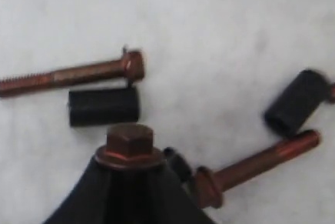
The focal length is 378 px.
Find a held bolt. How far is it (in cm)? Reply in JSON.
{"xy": [130, 145], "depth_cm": 10.4}
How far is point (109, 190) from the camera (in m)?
0.094
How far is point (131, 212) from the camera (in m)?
0.105
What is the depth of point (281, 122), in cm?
16.5
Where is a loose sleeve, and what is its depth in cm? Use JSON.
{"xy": [105, 106], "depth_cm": 16.1}
